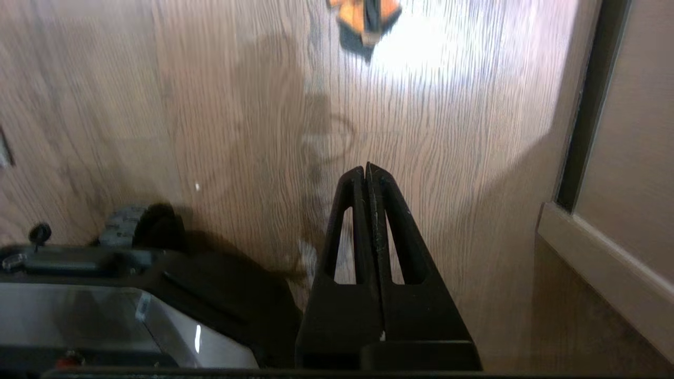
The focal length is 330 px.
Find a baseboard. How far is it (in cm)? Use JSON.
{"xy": [594, 263], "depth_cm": 42.6}
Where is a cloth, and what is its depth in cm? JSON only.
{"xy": [365, 16], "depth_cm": 42.1}
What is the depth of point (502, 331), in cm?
66.1
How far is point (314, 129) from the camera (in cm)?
52.5
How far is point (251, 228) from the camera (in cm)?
59.3
